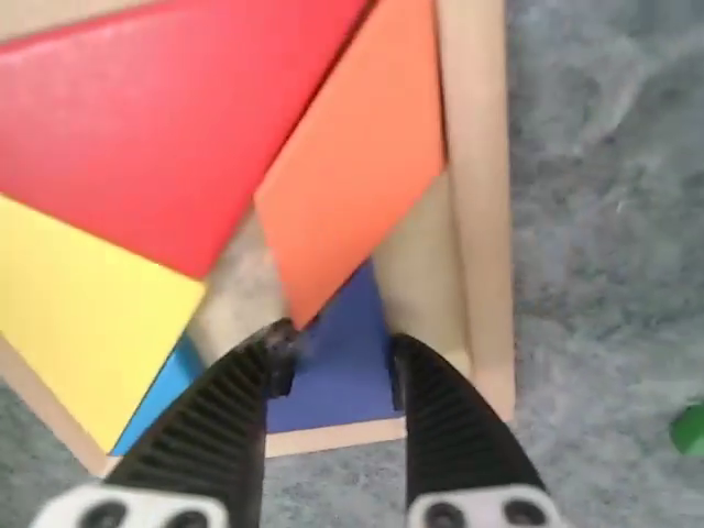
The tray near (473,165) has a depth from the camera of 3.9 inches.
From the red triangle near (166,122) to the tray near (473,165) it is 2.3 inches.
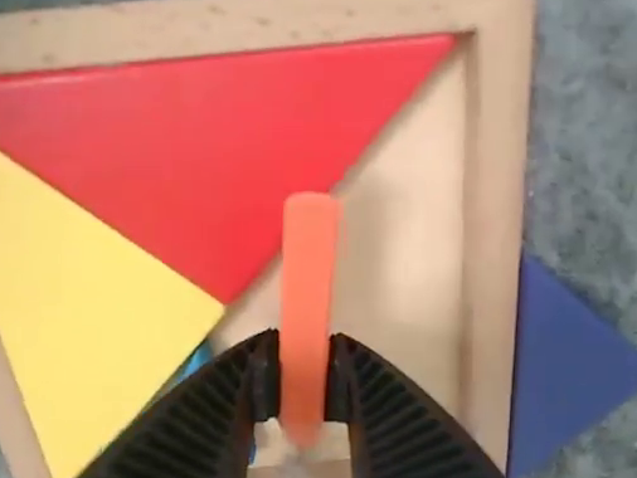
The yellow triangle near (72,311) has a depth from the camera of 5.1 inches.
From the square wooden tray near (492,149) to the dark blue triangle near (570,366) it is 2.3 inches.
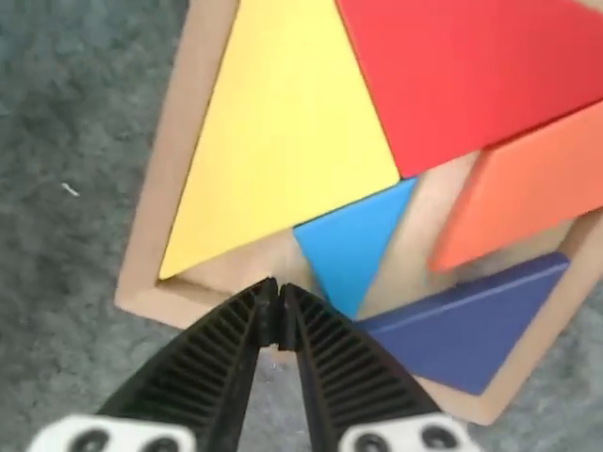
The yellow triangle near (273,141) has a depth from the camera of 4.4 inches.
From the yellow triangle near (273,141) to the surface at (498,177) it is 2.4 inches.
